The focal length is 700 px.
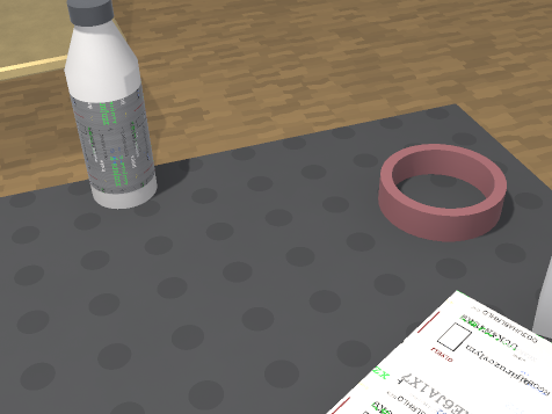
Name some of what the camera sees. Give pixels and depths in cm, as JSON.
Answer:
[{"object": "bottle", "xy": [108, 104], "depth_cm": 49.2}]

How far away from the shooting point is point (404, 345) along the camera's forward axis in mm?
411

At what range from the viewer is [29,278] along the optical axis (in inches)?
19.25

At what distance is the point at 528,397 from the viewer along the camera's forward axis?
382 mm

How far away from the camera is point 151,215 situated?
54.3cm

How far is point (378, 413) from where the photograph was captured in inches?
14.75

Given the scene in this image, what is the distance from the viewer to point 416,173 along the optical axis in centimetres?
57.6

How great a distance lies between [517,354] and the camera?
40.5 centimetres
